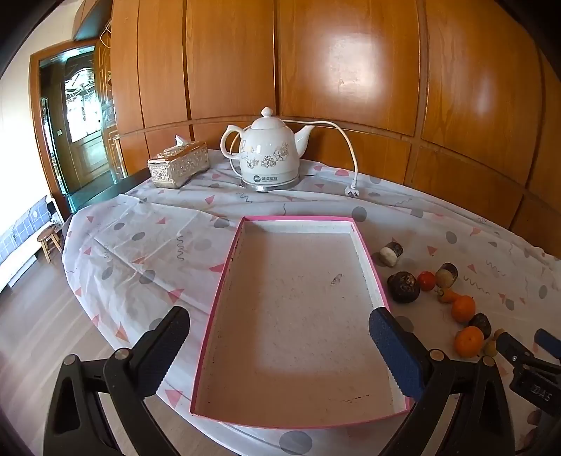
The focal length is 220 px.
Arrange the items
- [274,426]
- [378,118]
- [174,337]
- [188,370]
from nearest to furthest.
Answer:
[174,337] < [274,426] < [188,370] < [378,118]

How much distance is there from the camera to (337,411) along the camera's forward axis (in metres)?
0.147

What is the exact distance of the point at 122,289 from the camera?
0.263 metres

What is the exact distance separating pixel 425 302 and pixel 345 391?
0.565 feet

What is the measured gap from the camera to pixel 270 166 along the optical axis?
18.16 inches

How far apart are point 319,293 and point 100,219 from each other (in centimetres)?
58.8

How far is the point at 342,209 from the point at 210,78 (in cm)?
61.7

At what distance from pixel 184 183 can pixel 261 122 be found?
0.944 feet

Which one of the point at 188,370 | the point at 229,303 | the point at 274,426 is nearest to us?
the point at 274,426

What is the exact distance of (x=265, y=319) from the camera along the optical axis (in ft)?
0.763

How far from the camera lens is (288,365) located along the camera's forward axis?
190 millimetres

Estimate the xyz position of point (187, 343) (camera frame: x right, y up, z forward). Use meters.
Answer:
(-0.102, -0.111, 0.207)

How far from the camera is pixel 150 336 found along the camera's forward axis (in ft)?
0.244

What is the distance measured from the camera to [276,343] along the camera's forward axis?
21.0 centimetres

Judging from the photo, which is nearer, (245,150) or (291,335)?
(291,335)

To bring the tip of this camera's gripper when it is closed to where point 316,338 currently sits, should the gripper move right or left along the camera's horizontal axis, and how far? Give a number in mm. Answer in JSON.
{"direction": "right", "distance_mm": 40}

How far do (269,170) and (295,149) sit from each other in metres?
0.081

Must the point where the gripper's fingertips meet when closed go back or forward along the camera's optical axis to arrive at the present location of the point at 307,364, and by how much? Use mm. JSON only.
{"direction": "forward", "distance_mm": 59}

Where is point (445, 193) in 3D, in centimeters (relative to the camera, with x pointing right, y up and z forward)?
(43.8, 13.4, 43.0)

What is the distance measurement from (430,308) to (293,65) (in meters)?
0.617

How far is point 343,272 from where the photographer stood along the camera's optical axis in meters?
0.287

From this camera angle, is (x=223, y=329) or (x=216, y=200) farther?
(x=216, y=200)

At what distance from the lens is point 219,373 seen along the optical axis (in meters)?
0.181

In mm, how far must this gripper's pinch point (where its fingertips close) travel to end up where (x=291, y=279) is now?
151

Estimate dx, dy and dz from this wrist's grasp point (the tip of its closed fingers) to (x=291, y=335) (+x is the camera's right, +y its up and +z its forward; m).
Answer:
(0.013, -0.063, 0.085)

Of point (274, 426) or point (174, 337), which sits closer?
point (174, 337)

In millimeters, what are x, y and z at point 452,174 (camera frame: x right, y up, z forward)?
(443, 177, 395)
